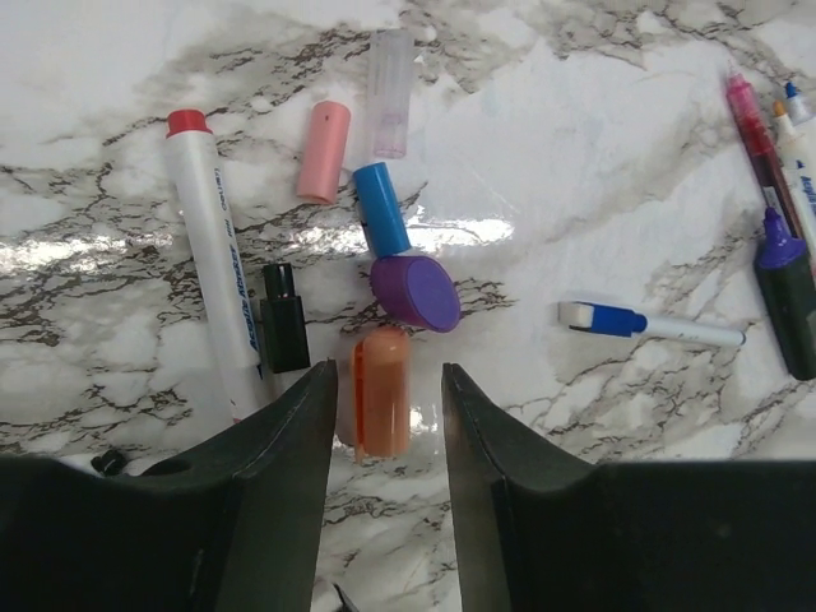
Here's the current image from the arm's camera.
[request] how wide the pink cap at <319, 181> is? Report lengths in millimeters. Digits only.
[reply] 12
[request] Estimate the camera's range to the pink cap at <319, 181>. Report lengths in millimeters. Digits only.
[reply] 156
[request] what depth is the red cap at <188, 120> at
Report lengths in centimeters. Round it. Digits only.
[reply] 14
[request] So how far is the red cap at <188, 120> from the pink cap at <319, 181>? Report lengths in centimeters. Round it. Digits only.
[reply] 4
